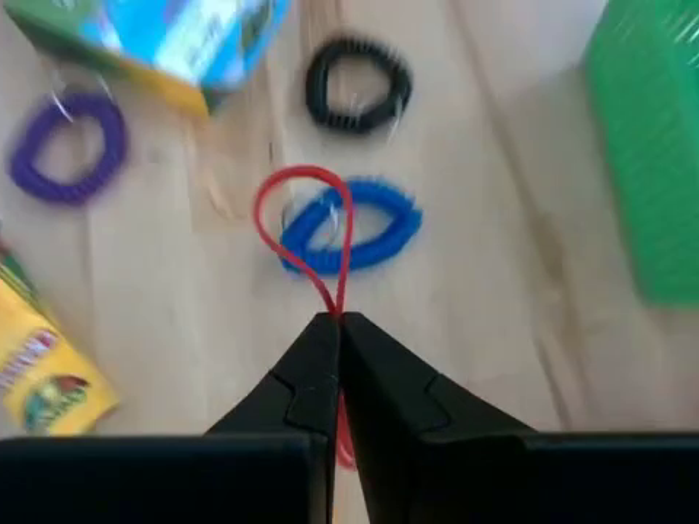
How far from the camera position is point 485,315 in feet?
0.656

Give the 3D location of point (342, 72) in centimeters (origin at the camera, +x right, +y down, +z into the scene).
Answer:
(-0.3, -8.9, 22.4)

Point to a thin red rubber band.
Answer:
[303,219]

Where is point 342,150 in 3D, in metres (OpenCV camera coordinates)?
(-0.003, -0.050, 0.214)

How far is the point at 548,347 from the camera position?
0.653ft

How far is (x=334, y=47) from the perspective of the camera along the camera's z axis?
0.218 meters

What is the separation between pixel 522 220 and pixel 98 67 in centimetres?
19.9

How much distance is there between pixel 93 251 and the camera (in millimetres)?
190

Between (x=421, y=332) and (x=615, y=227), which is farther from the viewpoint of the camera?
(x=615, y=227)

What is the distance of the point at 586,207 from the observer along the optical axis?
8.57 inches

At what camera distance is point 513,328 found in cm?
20.0

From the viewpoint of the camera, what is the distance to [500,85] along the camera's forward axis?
231 millimetres

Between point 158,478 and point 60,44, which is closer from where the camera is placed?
point 158,478

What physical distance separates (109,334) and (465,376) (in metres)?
0.142

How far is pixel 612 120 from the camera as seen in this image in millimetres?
214

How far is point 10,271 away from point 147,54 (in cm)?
10.1

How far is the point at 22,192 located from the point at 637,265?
263 millimetres
